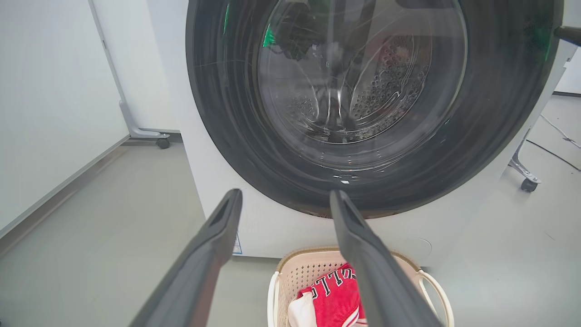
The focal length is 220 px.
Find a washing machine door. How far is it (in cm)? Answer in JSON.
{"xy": [218, 118], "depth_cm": 33.4}
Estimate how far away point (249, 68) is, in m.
0.328
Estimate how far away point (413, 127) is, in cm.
37.4
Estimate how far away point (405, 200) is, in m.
0.375
